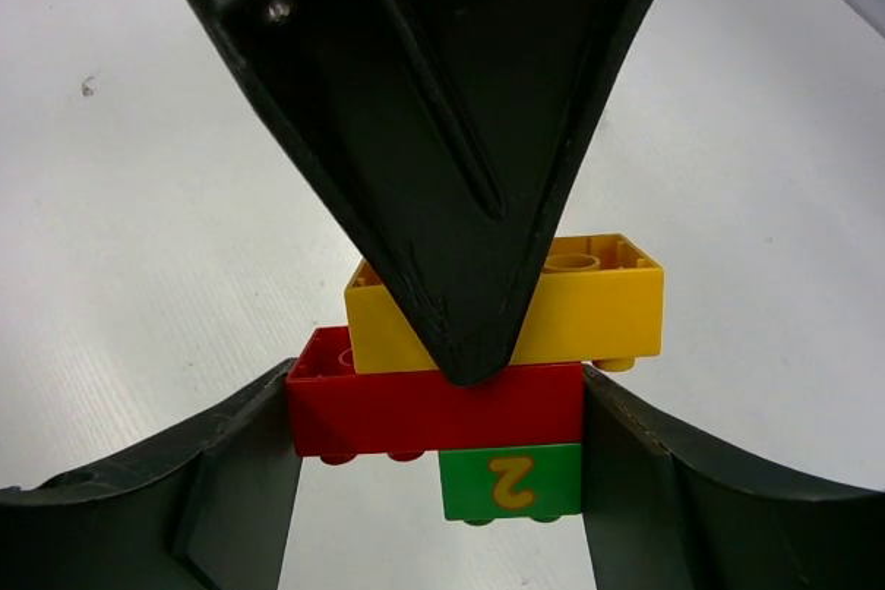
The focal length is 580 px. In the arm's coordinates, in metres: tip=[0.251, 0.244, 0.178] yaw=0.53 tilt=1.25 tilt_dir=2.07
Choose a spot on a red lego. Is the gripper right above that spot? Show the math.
Red lego: at (347, 413)
Where the gripper would land: (435, 373)
Error right in the image ≈ -0.020 m
Error up in the image ≈ -0.015 m
Image right, in the arm's axes = (cos(yaw), sin(yaw)) = (cos(0.53), sin(0.53)) = (0.863, 0.506)
Image up, in the arm's axes = (-sin(yaw), cos(yaw)) = (-0.506, 0.863)
Move = error right · image right + error up · image up = -0.020 · (0.863, 0.506) + (-0.015) · (-0.506, 0.863) = (-0.010, -0.023) m
Target = tip + move = (0.251, 0.244) + (-0.010, -0.023) = (0.241, 0.221) m
Length of the move = √((-0.010)² + (-0.023)²) = 0.025 m
Lined up (within 0.02 m)? 0.025 ≥ 0.02, so no
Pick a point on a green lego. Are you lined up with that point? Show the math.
Green lego: at (506, 482)
Where the gripper would land: (435, 373)
Error right in the image ≈ 0.015 m
Error up in the image ≈ -0.027 m
Image right, in the arm's axes = (cos(yaw), sin(yaw)) = (cos(0.53), sin(0.53)) = (0.863, 0.506)
Image up, in the arm's axes = (-sin(yaw), cos(yaw)) = (-0.506, 0.863)
Move = error right · image right + error up · image up = 0.015 · (0.863, 0.506) + (-0.027) · (-0.506, 0.863) = (0.027, -0.016) m
Target = tip + move = (0.251, 0.244) + (0.027, -0.016) = (0.278, 0.228) m
Length of the move = √(0.027² + (-0.016)²) = 0.031 m
Lined up (within 0.02 m)? 0.031 ≥ 0.02, so no
